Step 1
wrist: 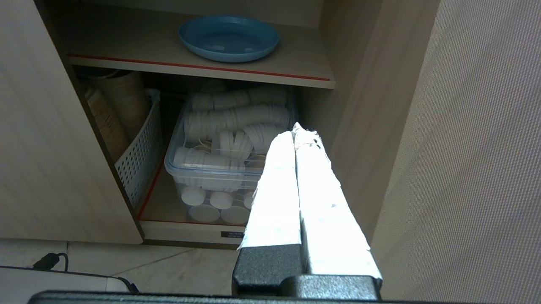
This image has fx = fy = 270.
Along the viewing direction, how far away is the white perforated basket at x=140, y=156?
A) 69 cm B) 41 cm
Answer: A)
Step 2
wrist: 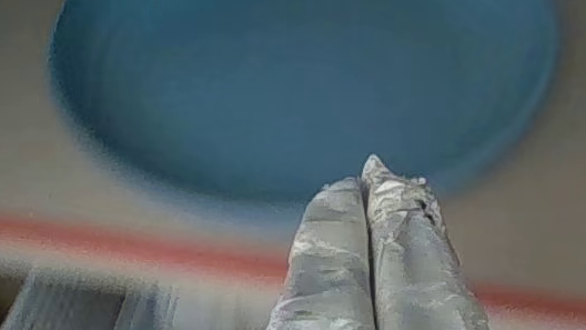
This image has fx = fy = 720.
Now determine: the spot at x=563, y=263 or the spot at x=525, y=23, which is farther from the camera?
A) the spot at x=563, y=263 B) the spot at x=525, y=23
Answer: B)
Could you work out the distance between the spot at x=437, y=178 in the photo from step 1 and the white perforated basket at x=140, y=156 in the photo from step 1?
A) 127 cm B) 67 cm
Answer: B)
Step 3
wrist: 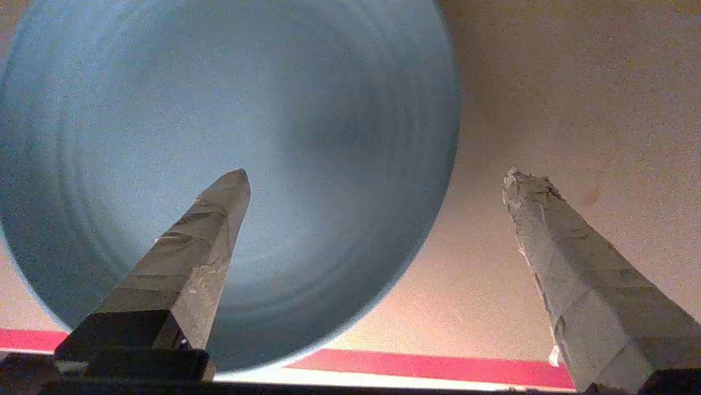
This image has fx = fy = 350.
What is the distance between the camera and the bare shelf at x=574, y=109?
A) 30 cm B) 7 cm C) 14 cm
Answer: C)
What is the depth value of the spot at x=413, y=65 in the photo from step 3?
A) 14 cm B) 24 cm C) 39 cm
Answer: A)
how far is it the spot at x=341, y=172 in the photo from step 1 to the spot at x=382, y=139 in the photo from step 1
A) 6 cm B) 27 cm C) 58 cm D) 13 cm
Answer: D)
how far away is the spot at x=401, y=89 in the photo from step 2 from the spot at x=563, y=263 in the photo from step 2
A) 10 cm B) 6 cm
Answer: A)
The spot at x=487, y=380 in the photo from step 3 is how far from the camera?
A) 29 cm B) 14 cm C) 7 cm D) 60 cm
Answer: B)
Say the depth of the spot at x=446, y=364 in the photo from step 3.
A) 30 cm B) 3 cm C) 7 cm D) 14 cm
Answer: D)
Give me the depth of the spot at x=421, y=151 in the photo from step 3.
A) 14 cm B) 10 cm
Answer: A)
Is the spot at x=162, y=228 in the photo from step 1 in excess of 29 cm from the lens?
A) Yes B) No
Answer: A)
